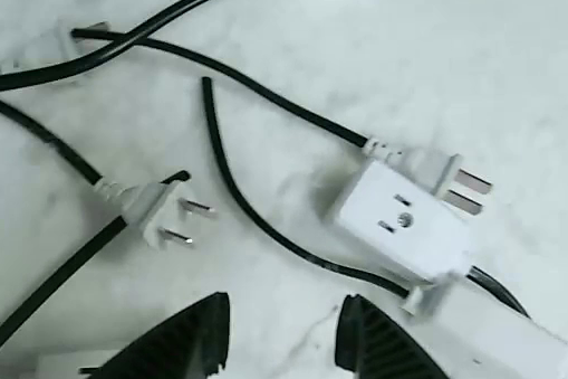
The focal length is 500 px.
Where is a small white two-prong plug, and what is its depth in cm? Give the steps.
Location: (161, 209)
Endpoints: (134, 225), (176, 181)
Size in the image = √((176 − 134)² + (225 − 181)²) = 61 px
Actual size ≈ 2.3 cm
Depth = focal length × actual size ÷ size in the image = 500 × 2.3 ÷ 61 = 18.9 cm
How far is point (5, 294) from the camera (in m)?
0.187
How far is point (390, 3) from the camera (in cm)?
21.6
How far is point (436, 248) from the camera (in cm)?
18.2
